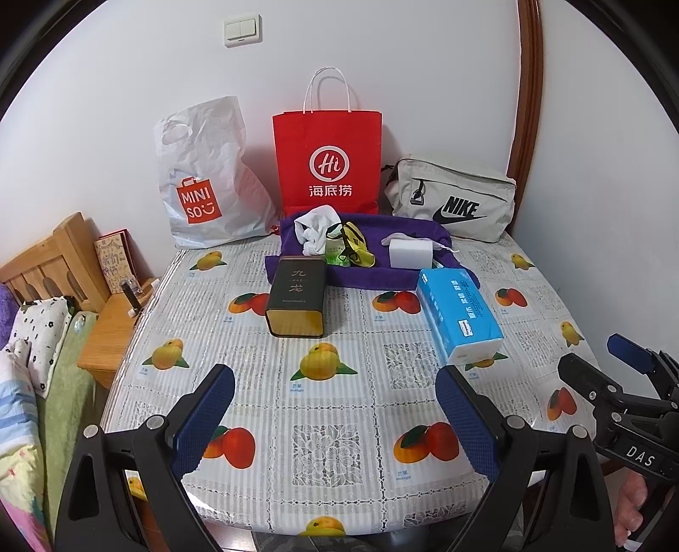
Roughly how far is the purple cloth at [361, 274] from the wooden stand at [113, 336] in the actual scene, in centimetres? Return JSON.
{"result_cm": 74.7}
Depth reading at the white rag at [316, 227], in centimetres? Return JSON.
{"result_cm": 52.5}
Which one is more distant from the lens: the white block at [410, 254] or the dark tin at [297, 299]? Return JSON.
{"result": "white block"}
how wide would u say the dark tin at [297, 299] is
Answer in centimetres. Return JSON.
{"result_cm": 7.7}
As seen in the photo, which lies farther from the camera: the wooden stand at [113, 336] or the tabletop at [340, 425]? Return JSON.
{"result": "wooden stand"}
Report the depth value at the purple cloth at [361, 274]. Answer in centimetres. Return JSON.
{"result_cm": 44.3}
